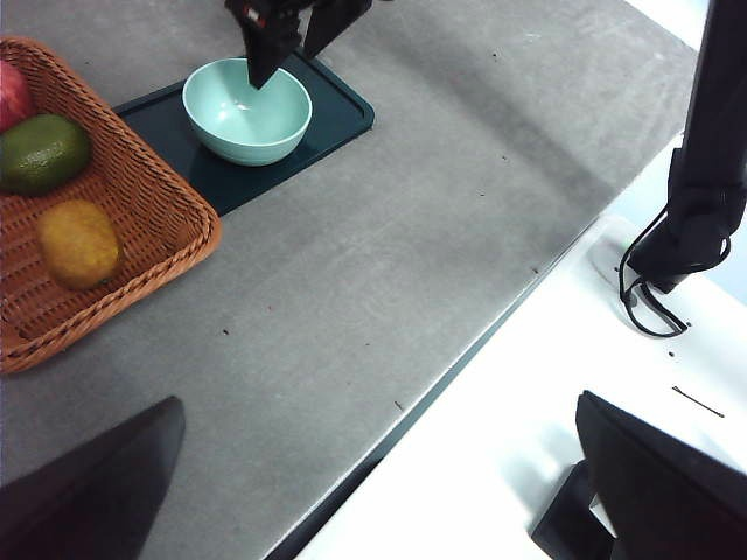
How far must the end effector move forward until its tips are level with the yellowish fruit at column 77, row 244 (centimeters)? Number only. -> 27.4
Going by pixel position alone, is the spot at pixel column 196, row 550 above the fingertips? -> no
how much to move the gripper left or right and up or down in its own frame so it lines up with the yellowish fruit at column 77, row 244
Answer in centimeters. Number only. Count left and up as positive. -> +22.7, -4.2
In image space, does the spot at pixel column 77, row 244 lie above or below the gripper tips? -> above
